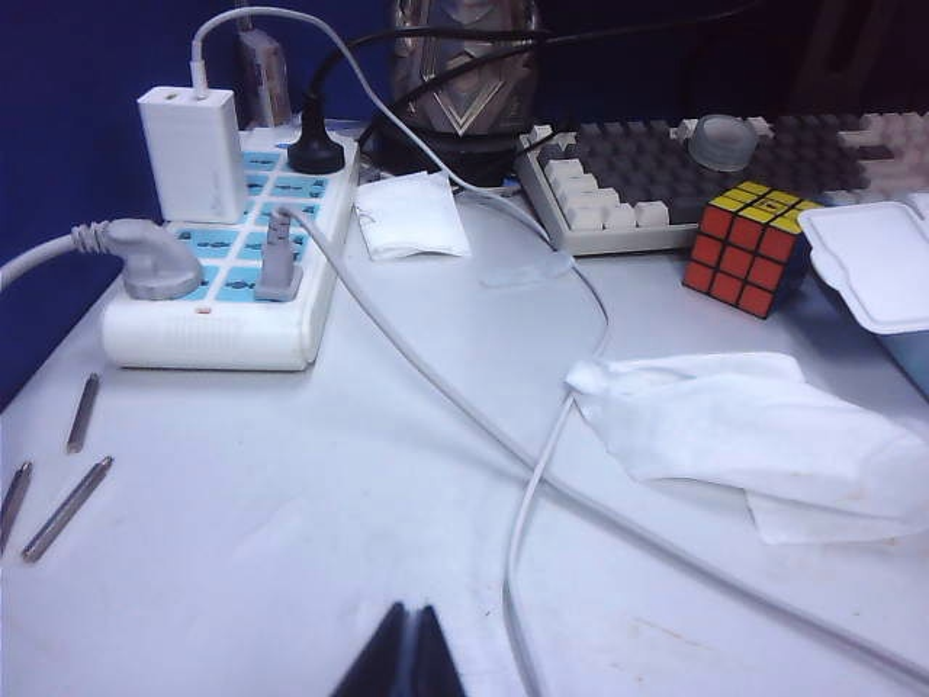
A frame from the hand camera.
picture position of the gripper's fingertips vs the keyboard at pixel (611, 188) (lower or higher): lower
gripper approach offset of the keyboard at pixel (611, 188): 15.5 inches
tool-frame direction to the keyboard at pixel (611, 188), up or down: down
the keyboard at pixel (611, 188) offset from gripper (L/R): right: 3.9 inches
